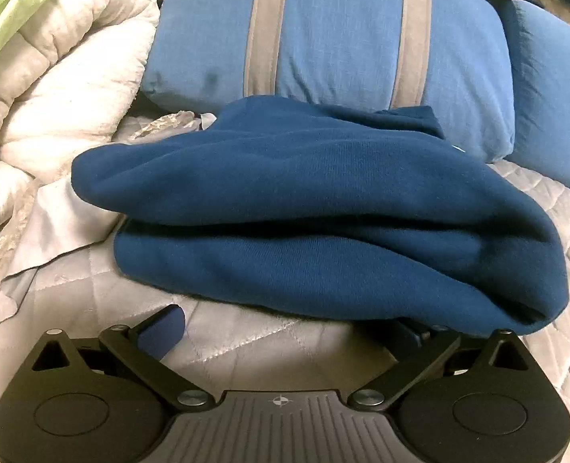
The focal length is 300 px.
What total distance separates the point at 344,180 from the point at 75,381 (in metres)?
0.112

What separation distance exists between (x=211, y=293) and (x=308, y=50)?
1.129ft

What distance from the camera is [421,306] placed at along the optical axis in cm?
11.6

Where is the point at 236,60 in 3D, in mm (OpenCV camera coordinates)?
(-65, -235, 356)

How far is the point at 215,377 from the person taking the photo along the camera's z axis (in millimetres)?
125

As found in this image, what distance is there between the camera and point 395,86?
0.349m

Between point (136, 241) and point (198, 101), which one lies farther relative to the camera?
point (198, 101)

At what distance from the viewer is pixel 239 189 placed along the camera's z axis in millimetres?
124

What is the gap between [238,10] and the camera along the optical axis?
329 mm

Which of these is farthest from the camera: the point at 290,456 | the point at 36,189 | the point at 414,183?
the point at 36,189

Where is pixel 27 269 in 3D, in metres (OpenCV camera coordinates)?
(-0.193, 0.026, 0.158)

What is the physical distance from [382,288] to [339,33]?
1.190 feet

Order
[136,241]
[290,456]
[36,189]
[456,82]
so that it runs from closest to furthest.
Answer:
[290,456]
[136,241]
[36,189]
[456,82]

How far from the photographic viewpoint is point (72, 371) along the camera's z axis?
0.058 metres

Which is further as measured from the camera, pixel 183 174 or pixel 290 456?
pixel 183 174

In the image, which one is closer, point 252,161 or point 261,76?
point 252,161

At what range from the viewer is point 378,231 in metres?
0.125

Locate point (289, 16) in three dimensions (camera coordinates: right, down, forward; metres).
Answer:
(0.007, -0.294, 0.329)

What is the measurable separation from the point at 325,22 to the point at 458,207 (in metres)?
0.353

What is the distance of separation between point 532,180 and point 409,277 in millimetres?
423

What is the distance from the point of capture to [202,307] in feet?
0.524

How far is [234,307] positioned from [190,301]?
0.027 m

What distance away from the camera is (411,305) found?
0.116 metres
